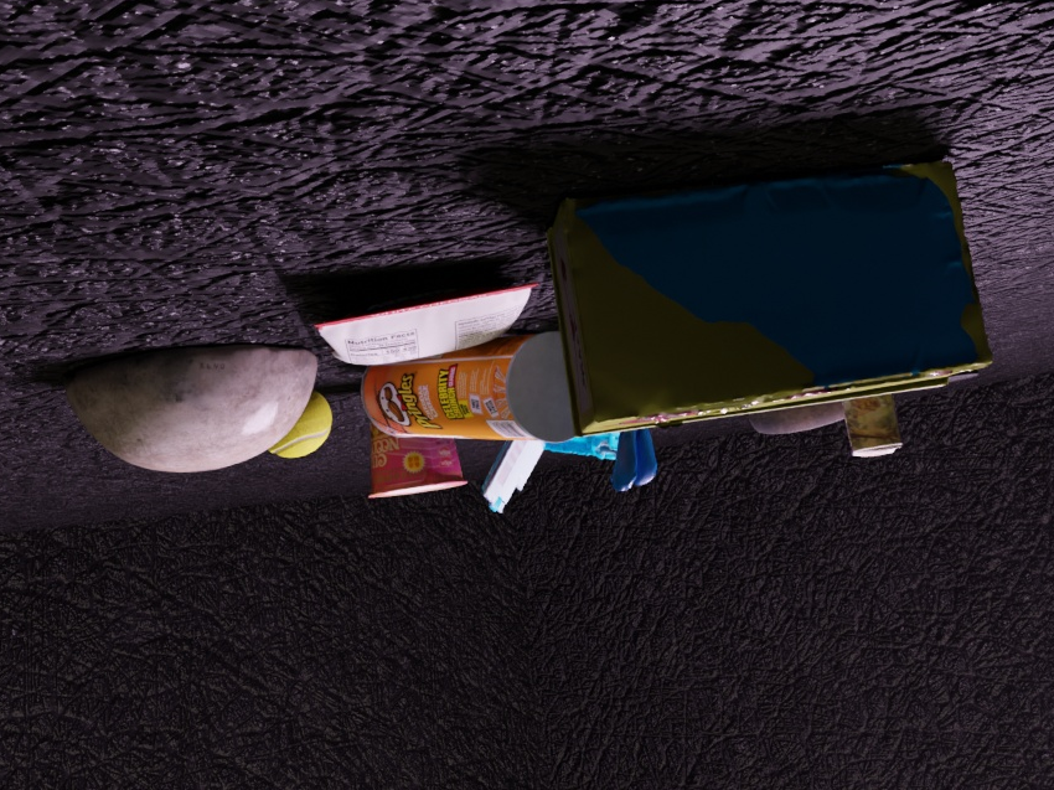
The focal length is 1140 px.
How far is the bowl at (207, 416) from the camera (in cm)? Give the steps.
Edges: (66, 395), (315, 383)
Physical size ≈ 19.0 cm
Size in pixels = √((315 − 66)² + (395 − 383)²) = 249 px
Depth = focal length × physical size / size in pixels = 1140 × 19.0 / 249 = 87.0 cm
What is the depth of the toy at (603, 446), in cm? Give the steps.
Edges: (519, 353), (646, 484)
Physical size ≈ 15.5 cm
Size in pixels = √((646 − 519)² + (484 − 353)²) = 182 px
Depth = focal length × physical size / size in pixels = 1140 × 15.5 / 182 = 97.1 cm
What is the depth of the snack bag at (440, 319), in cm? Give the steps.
Edges: (316, 326), (537, 285)
Physical size ≈ 14.6 cm
Size in pixels = √((537 − 316)² + (326 − 285)²) = 225 px
Depth = focal length × physical size / size in pixels = 1140 × 14.6 / 225 = 74.0 cm
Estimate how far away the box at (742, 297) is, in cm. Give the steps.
Edges: (561, 320), (973, 269)
Physical size ≈ 22.4 cm
Size in pixels = √((973 − 561)² + (320 − 269)²) = 415 px
Depth = focal length × physical size / size in pixels = 1140 × 22.4 / 415 = 61.5 cm
